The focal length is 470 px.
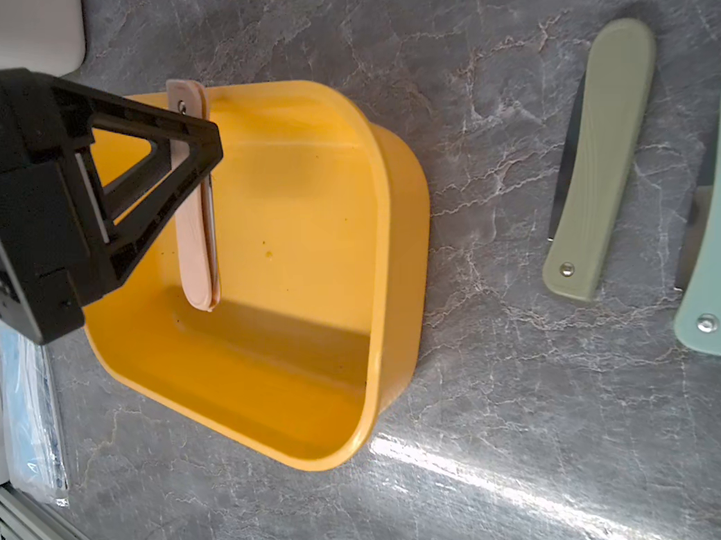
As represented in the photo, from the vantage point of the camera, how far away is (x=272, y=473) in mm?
324

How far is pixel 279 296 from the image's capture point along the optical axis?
296 mm

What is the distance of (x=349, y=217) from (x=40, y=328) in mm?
162

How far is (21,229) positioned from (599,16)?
0.212 meters

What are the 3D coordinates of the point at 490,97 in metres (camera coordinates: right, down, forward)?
(0.057, -0.070, 0.218)

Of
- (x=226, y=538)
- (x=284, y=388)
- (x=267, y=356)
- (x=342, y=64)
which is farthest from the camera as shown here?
(x=226, y=538)

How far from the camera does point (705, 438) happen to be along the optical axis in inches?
7.29

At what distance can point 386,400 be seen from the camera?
203 millimetres

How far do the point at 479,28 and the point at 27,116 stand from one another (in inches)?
7.05

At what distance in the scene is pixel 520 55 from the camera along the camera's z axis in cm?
21.0

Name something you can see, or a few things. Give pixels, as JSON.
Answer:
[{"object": "shallow mustard-yellow plastic storage box", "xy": [394, 210]}]

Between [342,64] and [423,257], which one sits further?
[342,64]

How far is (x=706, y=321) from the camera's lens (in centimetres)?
17.6

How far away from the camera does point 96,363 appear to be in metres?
0.446

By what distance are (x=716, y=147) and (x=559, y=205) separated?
0.054 metres

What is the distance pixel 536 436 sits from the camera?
0.221m

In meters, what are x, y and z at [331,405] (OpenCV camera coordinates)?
(-0.017, 0.073, 0.265)

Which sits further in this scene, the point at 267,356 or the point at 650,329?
the point at 267,356
